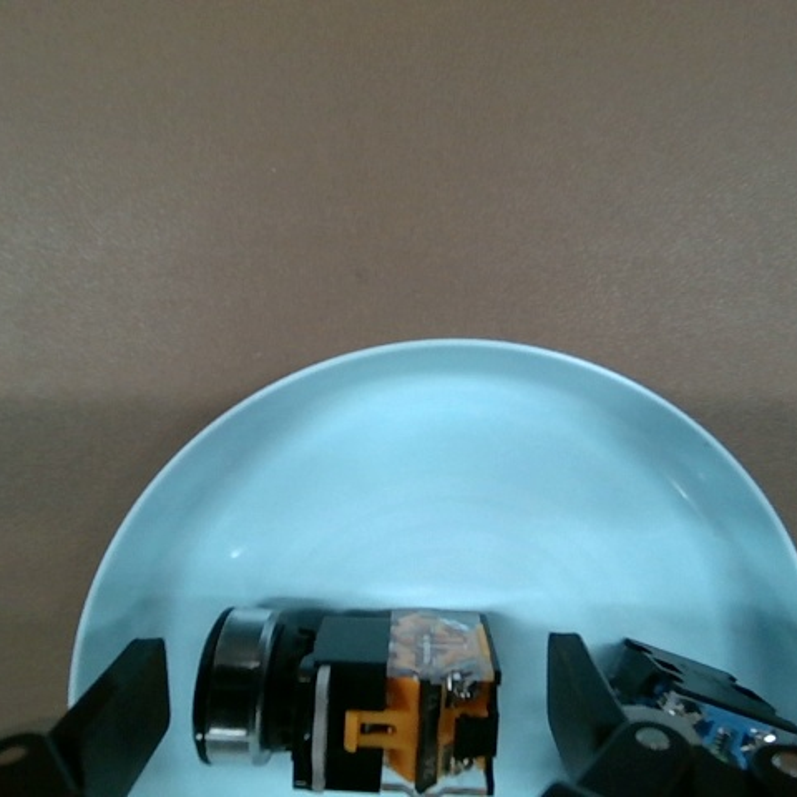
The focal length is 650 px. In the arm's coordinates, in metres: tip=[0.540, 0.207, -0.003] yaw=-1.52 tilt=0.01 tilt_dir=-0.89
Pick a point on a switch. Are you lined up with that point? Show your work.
Switch: pixel (364, 701)
Going straight down, the gripper lands at: (361, 649)
Error right in the image ≈ 0.002 m
Error up in the image ≈ 0.002 m
Image right, in the arm's axes = (cos(yaw), sin(yaw)) = (cos(-1.52), sin(-1.52)) = (0.051, -0.999)
Image up, in the arm's axes = (-sin(yaw), cos(yaw)) = (0.999, 0.051)
Move = error right × image right + error up × image up = 0.002 × (0.051, -0.999) + 0.002 × (0.999, 0.051) = (0.002, -0.002) m
Goal = tip + move = (0.540, 0.207) + (0.002, -0.002) = (0.542, 0.205) m
Distance to move = √(0.002² + (-0.002)²) = 0.003 m
Lined up (within 0.02 m)? 0.003 < 0.02, so yes
